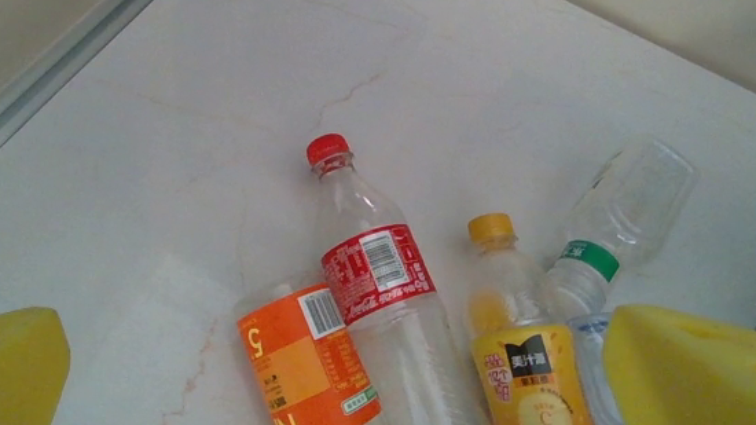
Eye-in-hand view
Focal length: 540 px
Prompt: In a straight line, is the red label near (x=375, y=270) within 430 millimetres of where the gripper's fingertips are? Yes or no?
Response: Yes.

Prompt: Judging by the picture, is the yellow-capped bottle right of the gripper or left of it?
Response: Right.

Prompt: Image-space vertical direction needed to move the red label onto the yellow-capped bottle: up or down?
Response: Down.

